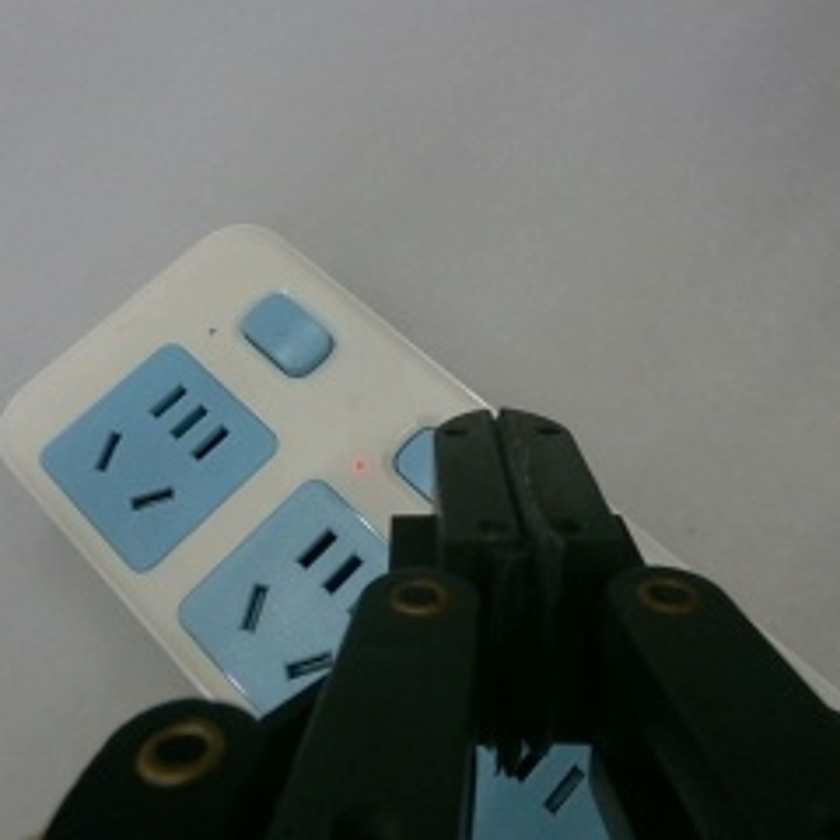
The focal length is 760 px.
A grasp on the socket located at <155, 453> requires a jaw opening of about 3.3 cm.
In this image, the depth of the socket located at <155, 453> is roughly 14.2 cm.
